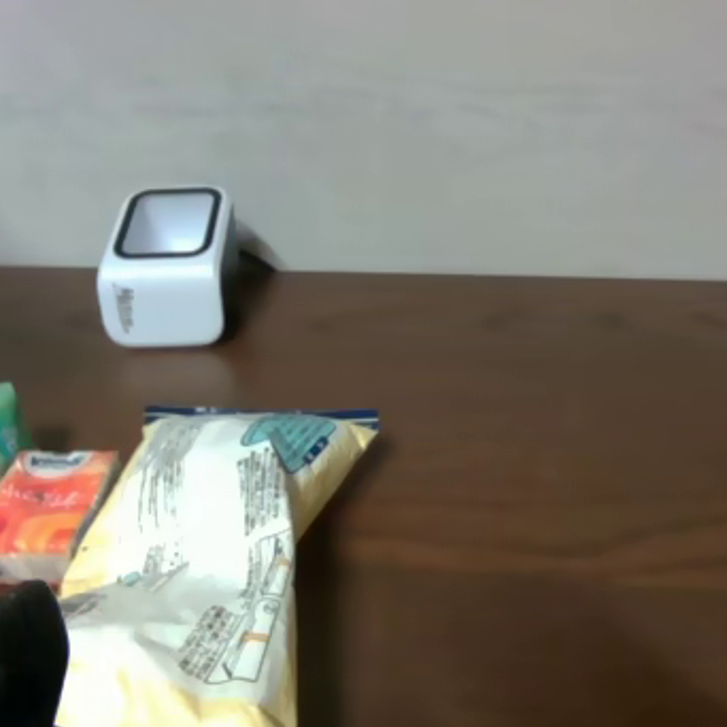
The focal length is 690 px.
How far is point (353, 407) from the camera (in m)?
0.437
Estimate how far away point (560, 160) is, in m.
0.555
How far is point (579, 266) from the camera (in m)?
0.600
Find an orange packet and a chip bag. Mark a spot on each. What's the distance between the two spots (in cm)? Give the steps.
Orange packet: pixel (15, 545), depth ≈ 30.1 cm
Chip bag: pixel (177, 585), depth ≈ 26.4 cm
Difference across the image ≈ 8.4 cm
Depth difference = 30.1 - 26.4 = 3.7 cm
Straight-line distance = √(difference across the image² + depth difference²) = √(8.4² + 3.7²) = 9.2 cm
